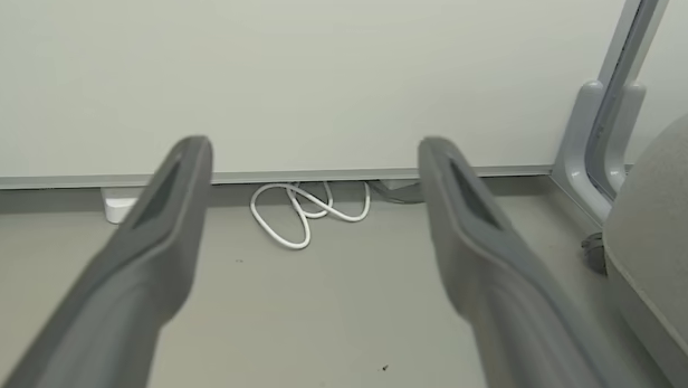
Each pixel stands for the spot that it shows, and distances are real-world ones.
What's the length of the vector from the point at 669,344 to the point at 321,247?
It comes to 17.7 in.
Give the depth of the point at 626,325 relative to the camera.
Depth: 30.5 in.
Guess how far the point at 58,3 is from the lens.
It's roughly 24.7 in from the lens.
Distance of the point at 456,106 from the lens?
Roughly 32.8 in from the viewpoint.
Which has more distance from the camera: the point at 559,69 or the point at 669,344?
I'd go with the point at 559,69.
